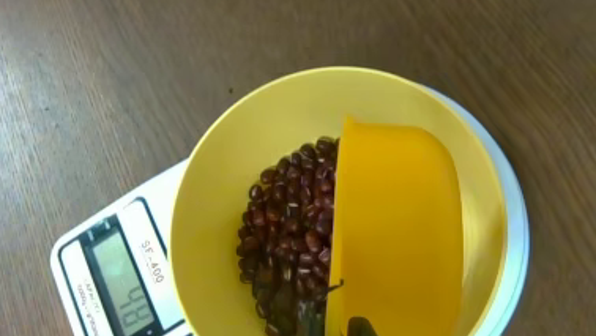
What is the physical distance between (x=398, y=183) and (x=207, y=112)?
0.201m

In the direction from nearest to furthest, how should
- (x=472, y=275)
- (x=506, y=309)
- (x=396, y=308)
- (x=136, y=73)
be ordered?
(x=396, y=308)
(x=472, y=275)
(x=506, y=309)
(x=136, y=73)

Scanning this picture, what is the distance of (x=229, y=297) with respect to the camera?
20.5 centimetres

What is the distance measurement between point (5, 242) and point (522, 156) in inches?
11.31

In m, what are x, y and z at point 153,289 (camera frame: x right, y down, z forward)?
(-0.068, 0.058, 0.253)

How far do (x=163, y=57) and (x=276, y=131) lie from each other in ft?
0.439

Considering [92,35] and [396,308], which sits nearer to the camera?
[396,308]

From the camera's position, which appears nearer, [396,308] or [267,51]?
[396,308]

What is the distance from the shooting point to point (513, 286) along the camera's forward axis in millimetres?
210

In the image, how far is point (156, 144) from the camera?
301 mm

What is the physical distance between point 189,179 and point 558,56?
8.13 inches

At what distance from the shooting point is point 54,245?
11.61 inches

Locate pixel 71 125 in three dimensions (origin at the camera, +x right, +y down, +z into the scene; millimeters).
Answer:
(-134, -26, 316)

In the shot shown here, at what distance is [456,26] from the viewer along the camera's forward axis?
28.4 cm

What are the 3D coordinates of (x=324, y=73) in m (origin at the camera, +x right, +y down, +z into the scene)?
(0.010, -0.036, 0.195)

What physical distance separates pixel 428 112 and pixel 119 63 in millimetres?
212

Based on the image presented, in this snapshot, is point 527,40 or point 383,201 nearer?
point 383,201

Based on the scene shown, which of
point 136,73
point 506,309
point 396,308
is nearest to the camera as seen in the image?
point 396,308

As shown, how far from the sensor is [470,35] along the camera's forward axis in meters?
0.281

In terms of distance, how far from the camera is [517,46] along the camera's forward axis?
10.75 inches

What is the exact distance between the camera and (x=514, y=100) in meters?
0.265

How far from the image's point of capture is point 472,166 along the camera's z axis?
0.599 feet

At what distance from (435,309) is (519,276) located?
0.120 m
